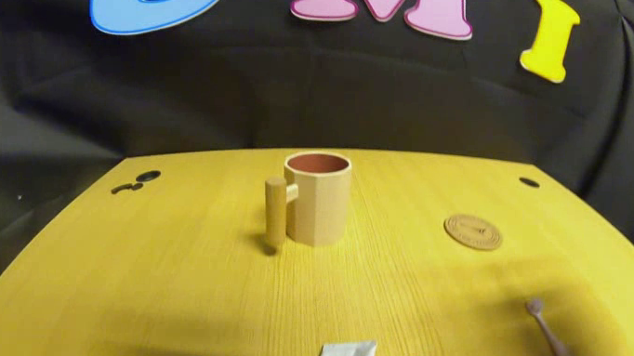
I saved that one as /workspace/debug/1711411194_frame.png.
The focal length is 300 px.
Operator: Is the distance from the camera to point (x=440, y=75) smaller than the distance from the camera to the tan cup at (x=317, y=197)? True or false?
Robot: False.
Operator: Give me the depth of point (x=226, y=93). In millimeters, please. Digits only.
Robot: 557
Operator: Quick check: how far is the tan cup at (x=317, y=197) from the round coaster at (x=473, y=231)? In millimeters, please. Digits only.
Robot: 229
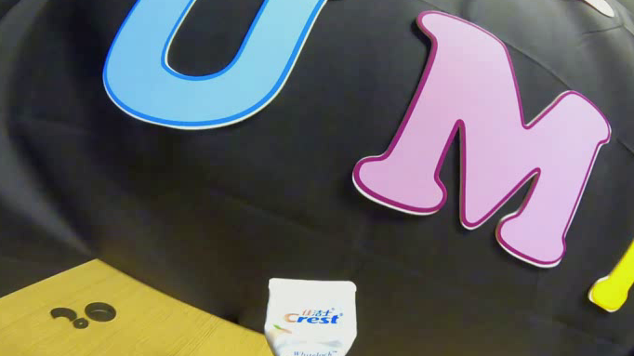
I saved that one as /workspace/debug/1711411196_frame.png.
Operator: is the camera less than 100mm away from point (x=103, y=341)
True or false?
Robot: False.
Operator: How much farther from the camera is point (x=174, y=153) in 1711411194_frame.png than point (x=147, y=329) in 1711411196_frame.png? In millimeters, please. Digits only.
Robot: 296
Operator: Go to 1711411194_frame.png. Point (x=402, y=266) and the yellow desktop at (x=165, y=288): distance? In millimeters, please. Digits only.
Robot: 252
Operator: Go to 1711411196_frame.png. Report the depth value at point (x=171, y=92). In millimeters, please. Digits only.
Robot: 347
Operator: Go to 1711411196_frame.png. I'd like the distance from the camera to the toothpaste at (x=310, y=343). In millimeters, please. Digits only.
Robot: 117
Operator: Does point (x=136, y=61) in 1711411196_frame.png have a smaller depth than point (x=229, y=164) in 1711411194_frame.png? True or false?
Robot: True.
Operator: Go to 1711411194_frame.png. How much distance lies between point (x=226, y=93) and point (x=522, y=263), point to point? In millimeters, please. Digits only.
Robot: 596
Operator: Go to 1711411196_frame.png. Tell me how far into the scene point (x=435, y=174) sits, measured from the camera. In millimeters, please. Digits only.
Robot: 326
